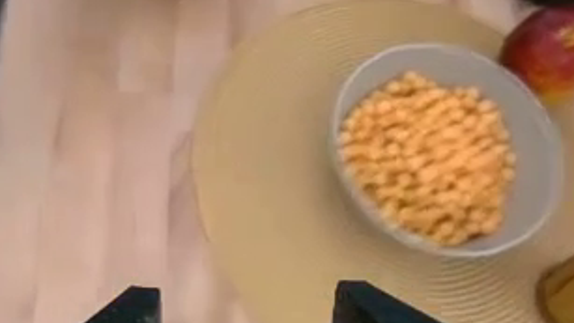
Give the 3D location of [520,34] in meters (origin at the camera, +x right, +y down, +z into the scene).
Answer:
(0.185, -0.102, 0.525)

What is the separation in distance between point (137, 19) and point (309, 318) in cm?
29.3

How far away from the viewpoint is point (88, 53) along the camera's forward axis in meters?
0.500

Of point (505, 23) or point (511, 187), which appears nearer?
point (511, 187)

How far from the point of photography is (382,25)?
578mm

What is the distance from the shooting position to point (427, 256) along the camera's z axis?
488mm

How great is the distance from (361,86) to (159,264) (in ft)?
0.677

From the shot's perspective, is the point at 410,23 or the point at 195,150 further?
the point at 410,23

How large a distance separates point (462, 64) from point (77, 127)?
0.310m

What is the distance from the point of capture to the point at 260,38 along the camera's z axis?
21.33 inches

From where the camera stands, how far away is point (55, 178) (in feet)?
1.460

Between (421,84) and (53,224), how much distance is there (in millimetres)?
309

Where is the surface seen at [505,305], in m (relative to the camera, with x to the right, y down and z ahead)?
(0.165, 0.111, 0.485)

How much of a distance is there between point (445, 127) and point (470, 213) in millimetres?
67

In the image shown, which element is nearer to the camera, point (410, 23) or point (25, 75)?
point (25, 75)

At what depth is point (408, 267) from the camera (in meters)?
0.480

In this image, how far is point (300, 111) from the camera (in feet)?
1.701

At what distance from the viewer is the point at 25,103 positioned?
467 millimetres

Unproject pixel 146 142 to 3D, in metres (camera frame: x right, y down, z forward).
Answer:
(-0.113, -0.015, 0.476)

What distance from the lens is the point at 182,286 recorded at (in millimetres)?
432

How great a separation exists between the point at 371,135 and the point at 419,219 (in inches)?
2.87
